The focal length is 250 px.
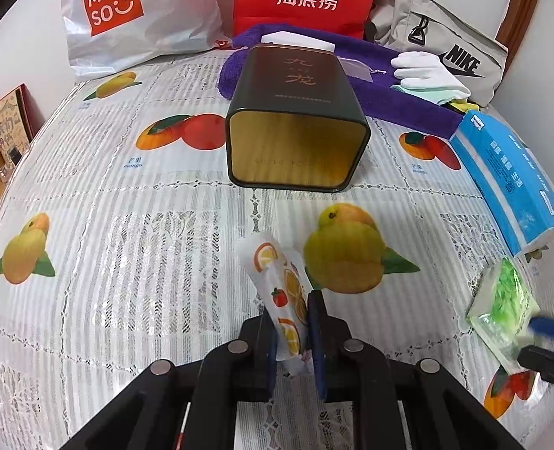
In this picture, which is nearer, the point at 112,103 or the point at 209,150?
the point at 209,150

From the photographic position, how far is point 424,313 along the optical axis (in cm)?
12.8

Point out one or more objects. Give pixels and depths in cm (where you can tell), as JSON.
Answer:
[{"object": "small fruit-print pack", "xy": [279, 277], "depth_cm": 9.4}, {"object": "tablecloth", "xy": [112, 236], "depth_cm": 13.8}, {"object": "blue tissue pack", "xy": [507, 179]}, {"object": "dark tin", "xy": [295, 123], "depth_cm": 12.4}]

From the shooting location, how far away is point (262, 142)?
0.136 m

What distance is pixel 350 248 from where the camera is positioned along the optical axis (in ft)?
0.490

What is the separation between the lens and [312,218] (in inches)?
6.27

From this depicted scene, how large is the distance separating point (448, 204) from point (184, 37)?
0.381 metres

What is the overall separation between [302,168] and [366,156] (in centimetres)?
8.0

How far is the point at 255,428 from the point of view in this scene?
0.090m

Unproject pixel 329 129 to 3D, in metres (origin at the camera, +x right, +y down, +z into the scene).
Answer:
(0.028, -0.052, 0.127)

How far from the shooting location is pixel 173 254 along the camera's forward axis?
0.448 ft

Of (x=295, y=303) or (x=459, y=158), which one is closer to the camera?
(x=295, y=303)

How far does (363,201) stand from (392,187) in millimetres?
35

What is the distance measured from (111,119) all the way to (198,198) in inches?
6.34

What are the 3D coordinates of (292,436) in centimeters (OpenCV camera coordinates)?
(0.6, 10.1, 8.9)

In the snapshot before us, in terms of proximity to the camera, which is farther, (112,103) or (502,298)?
(112,103)

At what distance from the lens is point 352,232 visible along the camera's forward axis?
0.156 m

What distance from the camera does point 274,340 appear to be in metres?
0.085
